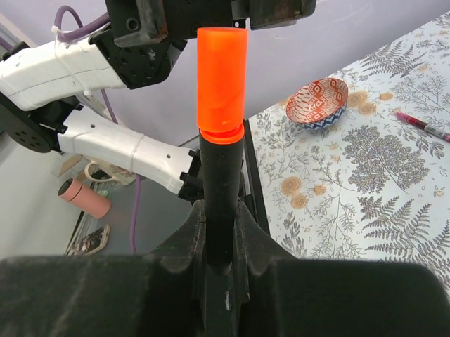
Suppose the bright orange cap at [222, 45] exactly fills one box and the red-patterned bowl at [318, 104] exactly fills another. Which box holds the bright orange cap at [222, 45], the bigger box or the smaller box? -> the smaller box
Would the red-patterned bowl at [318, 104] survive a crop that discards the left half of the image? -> yes
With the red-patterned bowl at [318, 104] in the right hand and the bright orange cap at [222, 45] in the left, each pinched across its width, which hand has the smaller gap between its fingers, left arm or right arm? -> left arm
